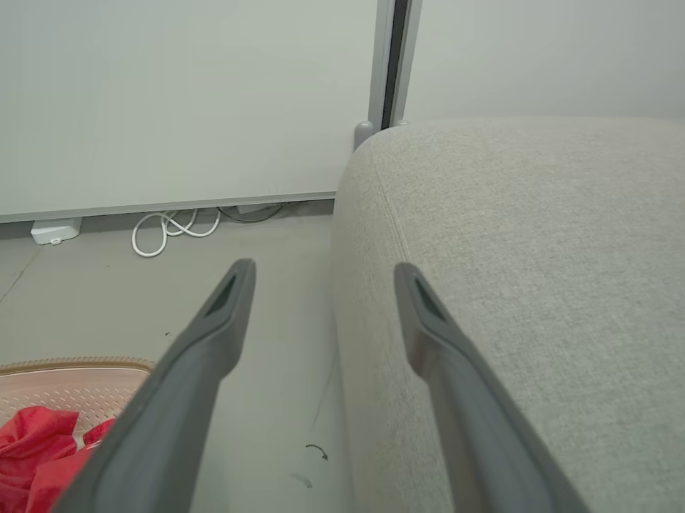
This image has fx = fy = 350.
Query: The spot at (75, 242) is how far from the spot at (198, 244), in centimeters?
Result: Straight line: 28.9cm.
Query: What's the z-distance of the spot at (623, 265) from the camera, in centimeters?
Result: It's about 22.6cm away.
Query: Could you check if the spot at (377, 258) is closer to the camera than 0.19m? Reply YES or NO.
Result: NO.
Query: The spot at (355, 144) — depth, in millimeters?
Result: Maybe 734mm.
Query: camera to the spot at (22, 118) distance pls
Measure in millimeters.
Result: 588mm or so.
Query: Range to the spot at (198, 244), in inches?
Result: Its depth is about 30.5in.
